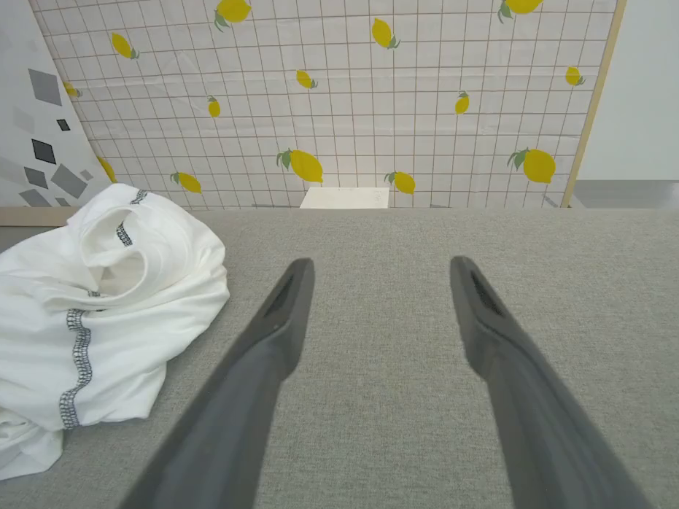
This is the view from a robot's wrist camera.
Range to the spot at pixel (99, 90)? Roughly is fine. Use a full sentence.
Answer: From the lens, the spot at pixel (99, 90) is about 876 mm away.
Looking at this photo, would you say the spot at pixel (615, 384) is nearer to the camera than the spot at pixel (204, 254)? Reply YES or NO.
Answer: YES
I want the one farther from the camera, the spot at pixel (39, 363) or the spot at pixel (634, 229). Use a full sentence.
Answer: From the camera's viewpoint, the farther of the spot at pixel (39, 363) and the spot at pixel (634, 229) is the spot at pixel (634, 229).
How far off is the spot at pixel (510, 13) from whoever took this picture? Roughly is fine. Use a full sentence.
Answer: Measured from the camera, the spot at pixel (510, 13) is 659 mm away.
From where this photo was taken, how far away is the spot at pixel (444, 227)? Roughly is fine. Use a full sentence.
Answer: The camera is separated from the spot at pixel (444, 227) by 376 mm.
